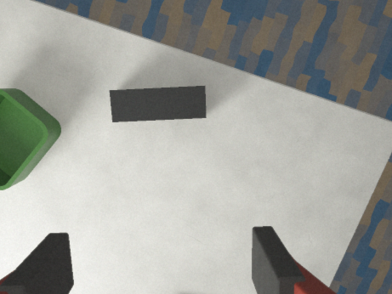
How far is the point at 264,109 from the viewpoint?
438 mm

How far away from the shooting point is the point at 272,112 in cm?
43.9

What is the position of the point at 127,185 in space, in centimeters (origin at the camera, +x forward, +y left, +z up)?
(45.5, 9.8, -5.6)

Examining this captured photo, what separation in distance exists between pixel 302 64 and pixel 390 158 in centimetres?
45.1

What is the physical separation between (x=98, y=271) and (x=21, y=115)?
25.5cm

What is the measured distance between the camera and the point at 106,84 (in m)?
0.430

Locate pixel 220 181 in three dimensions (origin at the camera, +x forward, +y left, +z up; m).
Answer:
(0.455, -0.035, -0.049)

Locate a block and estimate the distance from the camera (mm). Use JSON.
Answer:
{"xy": [158, 104], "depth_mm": 398}

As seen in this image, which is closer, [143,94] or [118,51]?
[143,94]

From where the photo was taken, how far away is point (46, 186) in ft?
1.491

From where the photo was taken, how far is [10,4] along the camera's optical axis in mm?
411

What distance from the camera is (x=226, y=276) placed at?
1.580ft

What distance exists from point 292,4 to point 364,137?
0.731 m

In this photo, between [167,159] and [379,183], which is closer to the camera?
[167,159]

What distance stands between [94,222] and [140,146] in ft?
0.440

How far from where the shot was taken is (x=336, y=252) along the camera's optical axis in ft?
1.561

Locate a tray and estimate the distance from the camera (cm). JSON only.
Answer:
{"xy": [9, 137], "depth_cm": 43.8}

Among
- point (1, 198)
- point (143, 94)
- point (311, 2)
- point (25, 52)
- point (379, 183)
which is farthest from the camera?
point (379, 183)

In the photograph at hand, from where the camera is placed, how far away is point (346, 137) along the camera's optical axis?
1.461 feet
